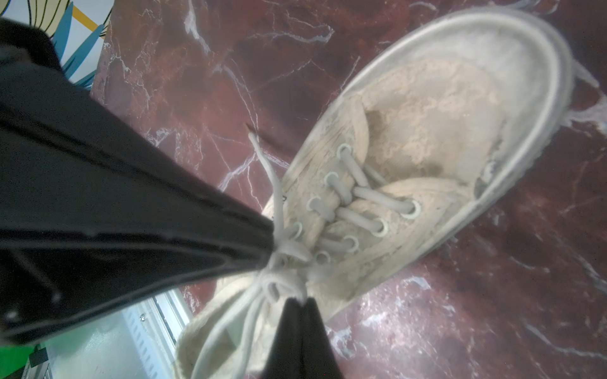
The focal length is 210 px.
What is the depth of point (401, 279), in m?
0.144
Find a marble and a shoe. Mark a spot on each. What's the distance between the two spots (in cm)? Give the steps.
Marble: pixel (496, 308), depth: about 12.0 cm
Shoe: pixel (439, 125), depth: about 10.2 cm
Gap across the image: about 10.2 cm
Depth gap = 12.0 - 10.2 = 1.8 cm
Distance = sqrt(gap across the image^2 + depth gap^2) = sqrt(10.2^2 + 1.8^2) = 10.4 cm
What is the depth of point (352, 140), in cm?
11.1
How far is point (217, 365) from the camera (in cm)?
12.1
